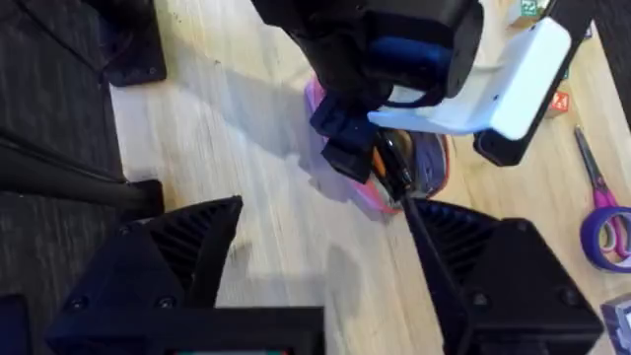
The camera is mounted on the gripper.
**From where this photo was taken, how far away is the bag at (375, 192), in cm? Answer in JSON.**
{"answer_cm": 45.3}

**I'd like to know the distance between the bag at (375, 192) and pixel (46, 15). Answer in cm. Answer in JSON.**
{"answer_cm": 149.2}

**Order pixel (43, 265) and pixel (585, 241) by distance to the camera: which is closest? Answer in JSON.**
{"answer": "pixel (585, 241)"}

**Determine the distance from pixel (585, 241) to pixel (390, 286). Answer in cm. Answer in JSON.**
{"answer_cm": 30.8}

